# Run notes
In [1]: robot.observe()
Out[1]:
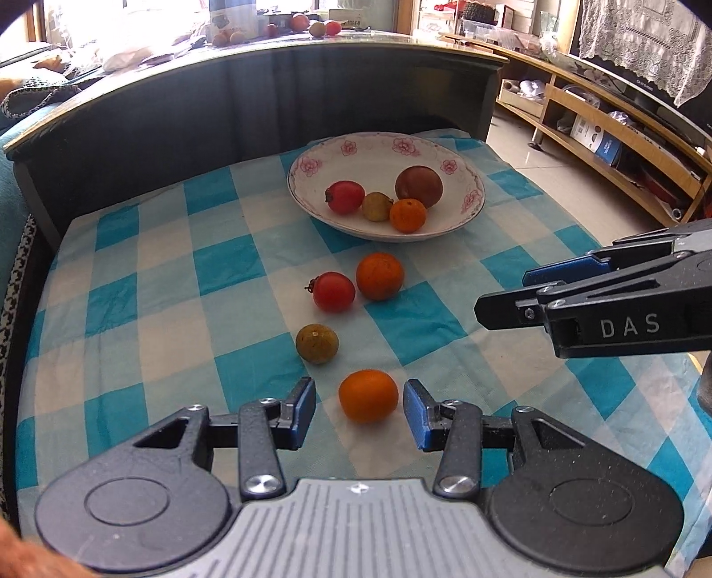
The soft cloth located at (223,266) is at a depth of 25.8 centimetres.
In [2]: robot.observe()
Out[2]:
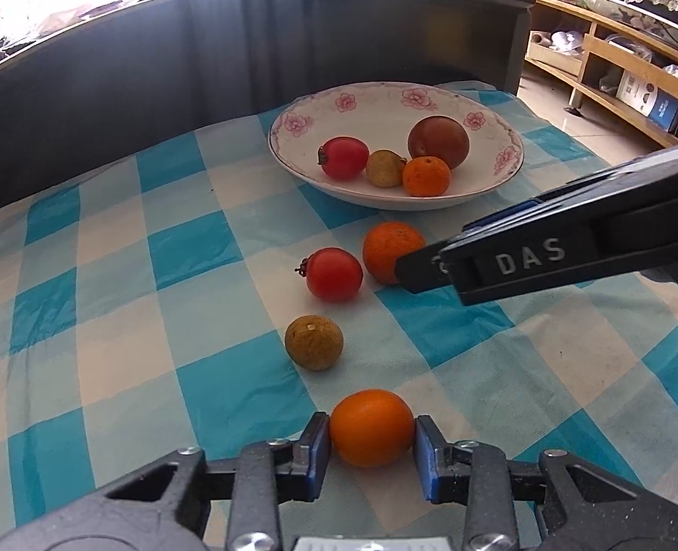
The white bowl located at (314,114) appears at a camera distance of 32.3 centimetres.
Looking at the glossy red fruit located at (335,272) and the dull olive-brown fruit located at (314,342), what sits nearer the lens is the dull olive-brown fruit.
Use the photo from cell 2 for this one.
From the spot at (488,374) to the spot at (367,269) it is 8.6 centimetres.
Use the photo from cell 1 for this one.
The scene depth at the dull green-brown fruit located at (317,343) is 19.9 centimetres.
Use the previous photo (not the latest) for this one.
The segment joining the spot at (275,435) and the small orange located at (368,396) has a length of 7.9 centimetres.
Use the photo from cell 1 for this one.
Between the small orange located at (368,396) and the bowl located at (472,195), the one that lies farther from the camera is the bowl.
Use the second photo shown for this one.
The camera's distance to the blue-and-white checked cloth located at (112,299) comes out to 22.1 centimetres.
